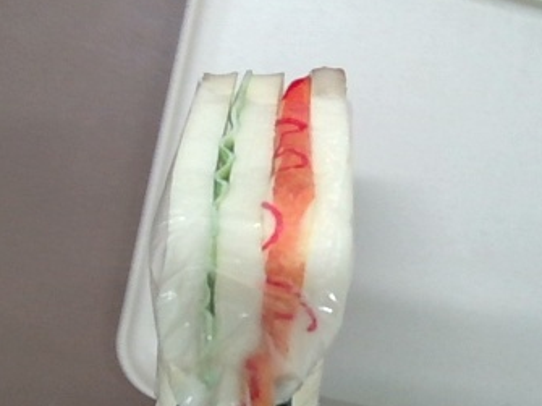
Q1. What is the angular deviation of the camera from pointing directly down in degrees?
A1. approx. 5 deg

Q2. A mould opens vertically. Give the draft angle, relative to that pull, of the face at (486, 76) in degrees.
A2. approx. 90 deg

